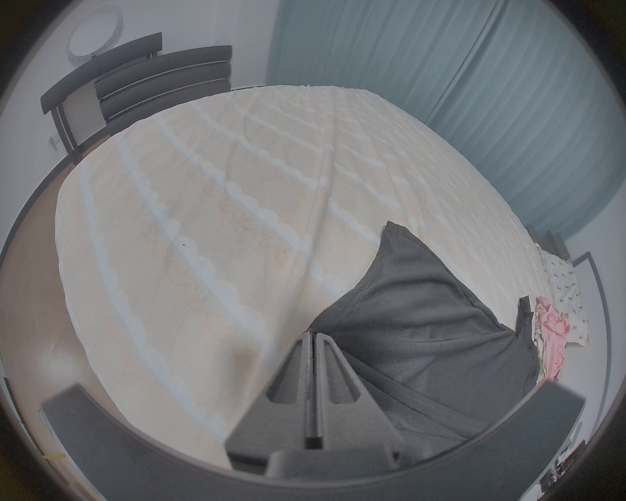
**Question:** How far away from the viewer does the spot at pixel (185, 372) sit?
**Answer:** 86 mm.

**Question:** Depth reading at the spot at pixel (263, 288)?
**Answer:** 132 mm.

**Question:** What is the depth value of the spot at pixel (338, 191)?
**Answer:** 210 mm.

